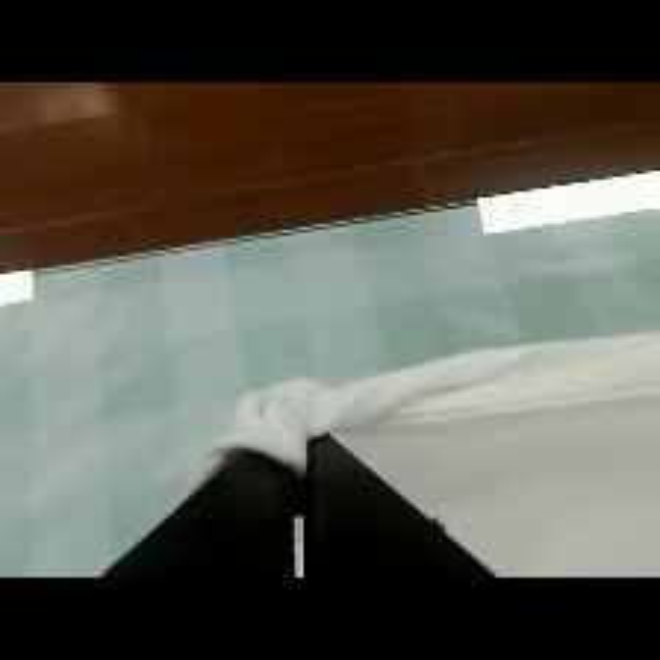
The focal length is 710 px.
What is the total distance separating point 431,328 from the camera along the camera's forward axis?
394 millimetres

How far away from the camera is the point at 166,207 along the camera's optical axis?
42.6cm

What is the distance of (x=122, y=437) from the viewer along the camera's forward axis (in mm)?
369

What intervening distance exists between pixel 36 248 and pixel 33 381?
0.083 meters

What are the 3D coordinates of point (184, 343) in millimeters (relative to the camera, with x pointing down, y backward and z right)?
(1, -391, -68)

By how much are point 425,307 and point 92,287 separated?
0.190 m

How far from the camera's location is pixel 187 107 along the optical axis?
0.461m

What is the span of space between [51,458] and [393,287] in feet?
0.677

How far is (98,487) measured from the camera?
0.358 meters

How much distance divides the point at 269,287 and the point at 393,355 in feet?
0.264

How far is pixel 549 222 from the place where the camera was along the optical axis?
0.422 metres

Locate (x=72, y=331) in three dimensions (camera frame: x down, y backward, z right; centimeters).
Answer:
(-0.6, -39.4, -13.1)

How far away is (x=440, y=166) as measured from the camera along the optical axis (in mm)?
437

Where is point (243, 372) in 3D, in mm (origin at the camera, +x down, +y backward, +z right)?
(17, -384, -35)

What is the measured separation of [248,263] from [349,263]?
58 mm

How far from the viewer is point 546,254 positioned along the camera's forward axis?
41.4cm

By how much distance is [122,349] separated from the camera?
389 millimetres

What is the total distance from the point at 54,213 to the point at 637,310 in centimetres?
34.4
